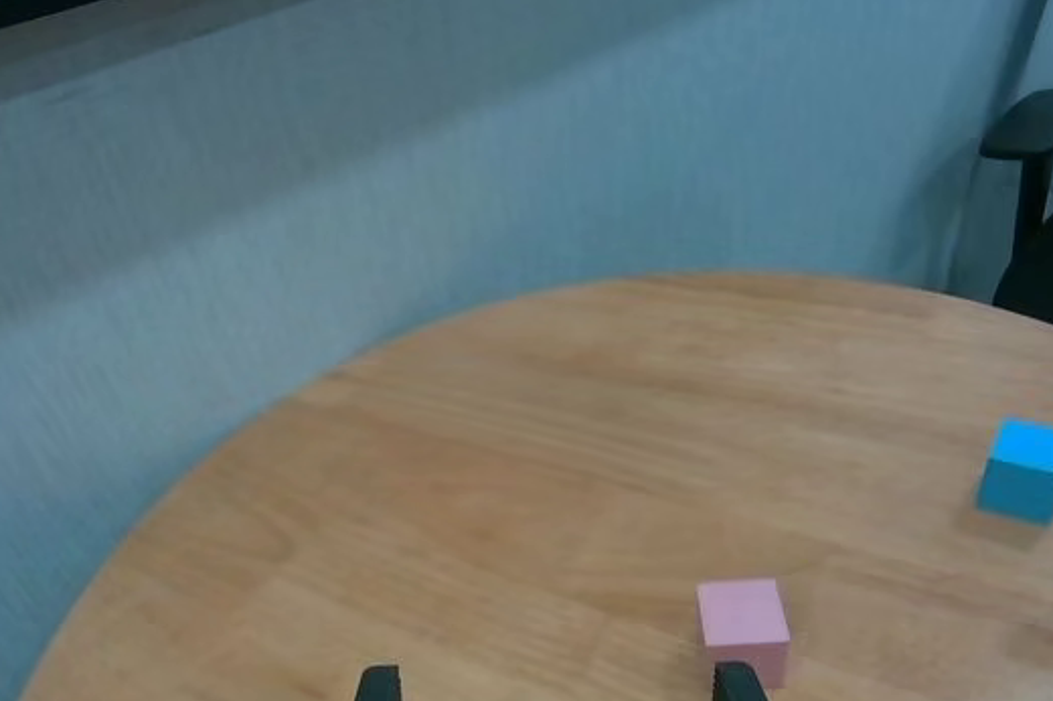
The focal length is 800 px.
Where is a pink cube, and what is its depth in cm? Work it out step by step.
Position in the image: (744, 618)
Opposite edges: (706, 637), (789, 632)
Apparent span = √((789 - 706)² + (637 - 632)²) = 83 px
Real span ≈ 3.0 cm
Distance from the camera = focal length × real span / apparent span = 800 × 3.0 / 83 = 28.9 cm
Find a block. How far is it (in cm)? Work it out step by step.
Position in the image: (1035, 456)
Opposite edges: (1017, 518), (1040, 424)
Apparent span = √((1040 - 1017)² + (518 - 424)²) = 97 px
Real span ≈ 4.2 cm
Distance from the camera = focal length × real span / apparent span = 800 × 4.2 / 97 = 34.6 cm
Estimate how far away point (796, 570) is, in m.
0.35
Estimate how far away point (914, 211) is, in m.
1.14
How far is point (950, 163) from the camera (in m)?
1.16
